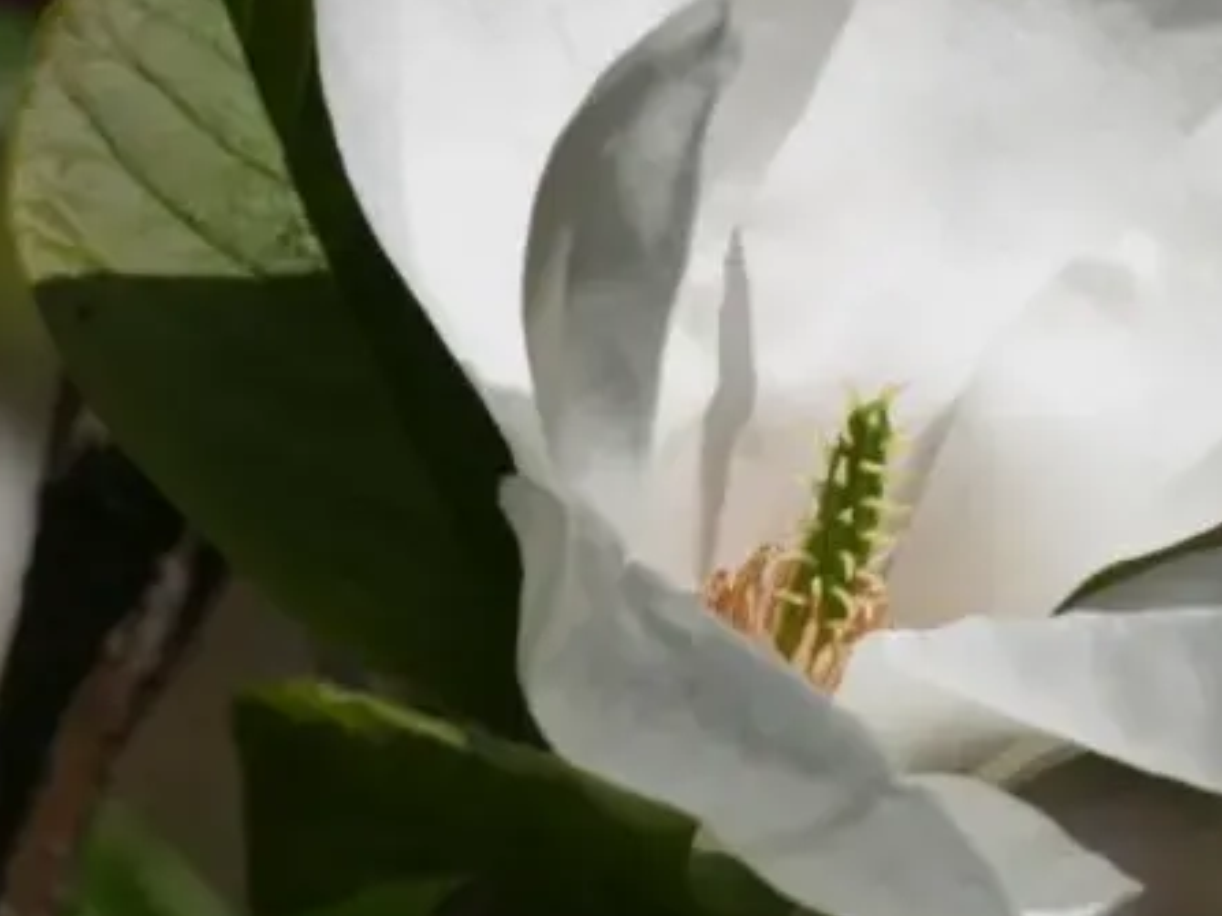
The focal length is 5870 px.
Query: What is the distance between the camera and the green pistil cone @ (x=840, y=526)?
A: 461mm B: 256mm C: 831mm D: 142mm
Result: A: 461mm
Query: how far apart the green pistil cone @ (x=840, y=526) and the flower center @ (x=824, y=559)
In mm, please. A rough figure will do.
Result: 6mm
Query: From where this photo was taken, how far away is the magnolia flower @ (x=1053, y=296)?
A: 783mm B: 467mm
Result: B: 467mm
